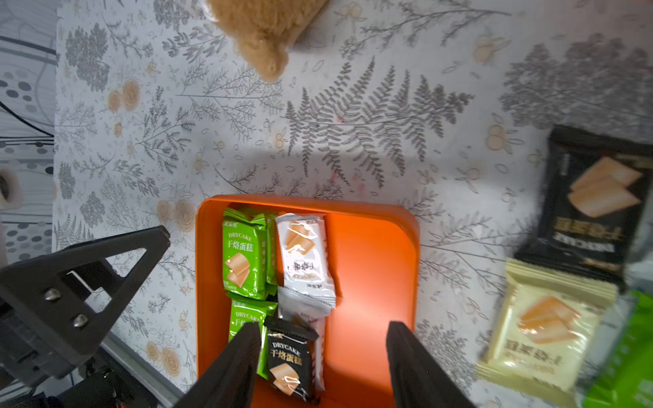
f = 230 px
Cam view up-or-down from the gripper axis for the black packet @ (291,339) = down
gap fingertips the green packet @ (248,310) = 5.9 inches
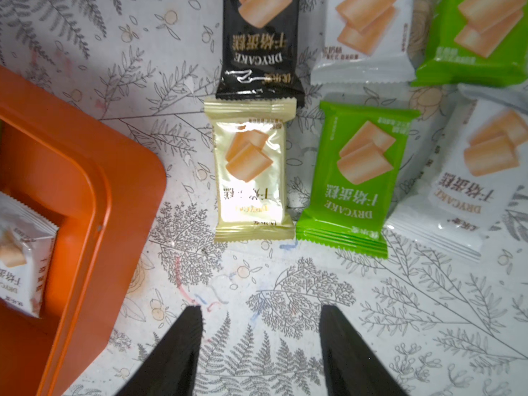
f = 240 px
Cam view up-or-down from the gripper axis for the green packet @ (365,135) = up
gap fingertips the black packet @ (260,50) = 4.9 inches
